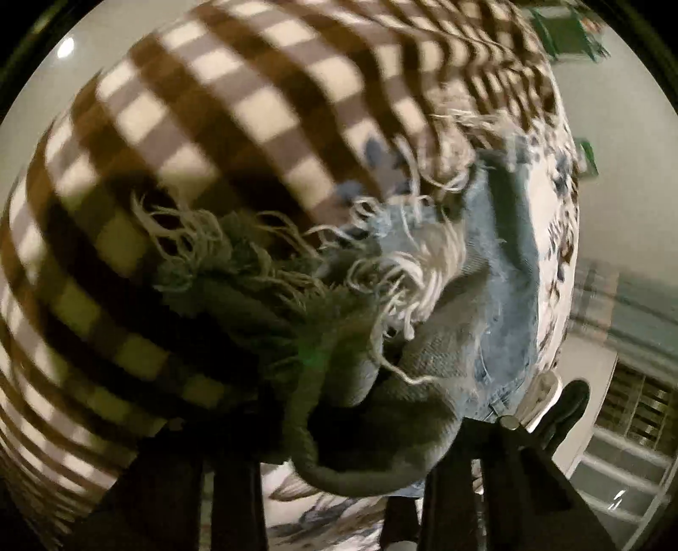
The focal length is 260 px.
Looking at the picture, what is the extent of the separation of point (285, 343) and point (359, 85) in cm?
10.6

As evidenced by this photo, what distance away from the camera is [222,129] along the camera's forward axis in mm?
64

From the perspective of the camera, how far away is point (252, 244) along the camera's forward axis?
7.9 cm

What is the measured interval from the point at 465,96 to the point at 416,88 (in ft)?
0.17

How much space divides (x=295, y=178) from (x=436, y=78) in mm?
105

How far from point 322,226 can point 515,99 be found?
24.0 cm

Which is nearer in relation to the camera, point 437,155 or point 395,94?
point 395,94

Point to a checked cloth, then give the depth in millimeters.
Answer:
(204,140), 62 millimeters

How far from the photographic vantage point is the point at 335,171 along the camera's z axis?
0.09 metres

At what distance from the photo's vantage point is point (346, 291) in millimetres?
95

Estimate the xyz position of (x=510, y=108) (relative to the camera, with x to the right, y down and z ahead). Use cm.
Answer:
(14.9, -15.8, 14.9)

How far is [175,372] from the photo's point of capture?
7.8 centimetres

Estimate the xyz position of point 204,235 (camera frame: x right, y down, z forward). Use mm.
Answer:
(-42, -16, 71)

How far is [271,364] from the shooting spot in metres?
0.09

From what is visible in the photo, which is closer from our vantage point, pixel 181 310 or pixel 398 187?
pixel 181 310

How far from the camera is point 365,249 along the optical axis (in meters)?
0.10

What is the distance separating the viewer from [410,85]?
9.4cm

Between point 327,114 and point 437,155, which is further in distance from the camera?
point 437,155
